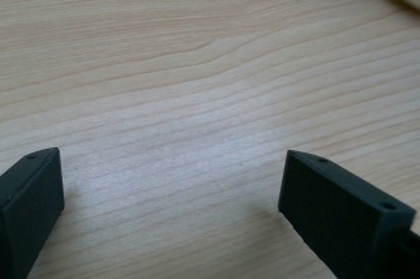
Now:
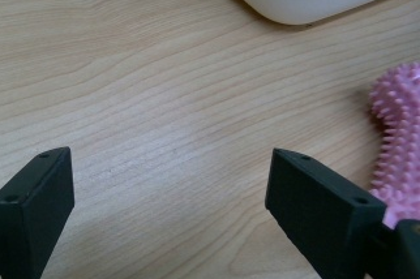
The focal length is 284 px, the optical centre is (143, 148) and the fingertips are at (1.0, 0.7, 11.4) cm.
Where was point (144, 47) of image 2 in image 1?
[270, 31]
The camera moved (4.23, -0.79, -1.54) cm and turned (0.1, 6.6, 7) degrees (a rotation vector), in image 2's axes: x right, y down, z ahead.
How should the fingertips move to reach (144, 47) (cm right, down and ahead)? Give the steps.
In image 1: (270, 31)
Lens distortion: small
Corrected for the turn = (270, 31) rotated by (-0.1, -6.6, -7) degrees = (218, 24)
Shift in x = 218 - 144 = 74 px
Pixels from centre = 218 - 143 = 75 px
Depth = (focal length * move right - pixels from centre * move ahead) / shift = (284 * 4.23 - 75 * (-1.54)) / 74 = (1201.32 - (-115.5)) / 74 = 1316.82 / 74 = 17.8 cm
Right of the camera = (x - centre x) * depth / focal length = (144 - 143) * 17.8 / 284 = 0.1 cm
Down from the camera = (y - centre y) * depth / focal length = (47 - 148) * 17.8 / 284 = -6.3 cm
From the fingertips = (right, down, depth) - fingertips = (0.1, -6.3, 17.8) - (1.0, 0.7, 11.4) = (-0.9, -7.0, 6.4) cm
Would closing now pinch that exact spot? no
